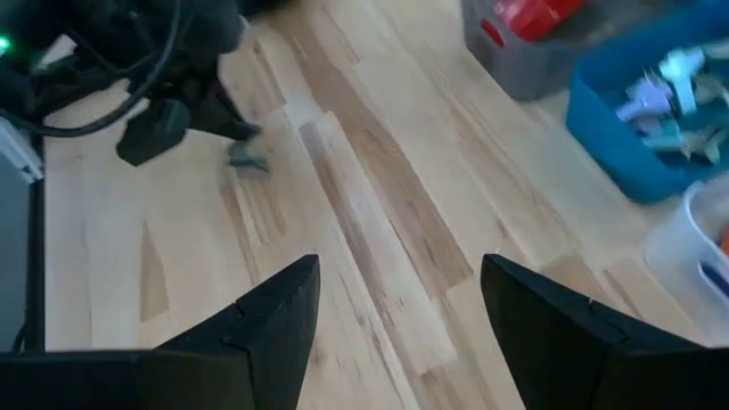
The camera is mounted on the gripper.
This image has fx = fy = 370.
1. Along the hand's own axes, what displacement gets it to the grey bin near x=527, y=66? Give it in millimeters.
Right by 127 mm, up by 56 mm, forward by 250 mm.
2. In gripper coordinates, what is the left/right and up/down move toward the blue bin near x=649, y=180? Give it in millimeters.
Right by 195 mm, down by 23 mm.
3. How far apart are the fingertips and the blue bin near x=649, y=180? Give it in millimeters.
256 mm.
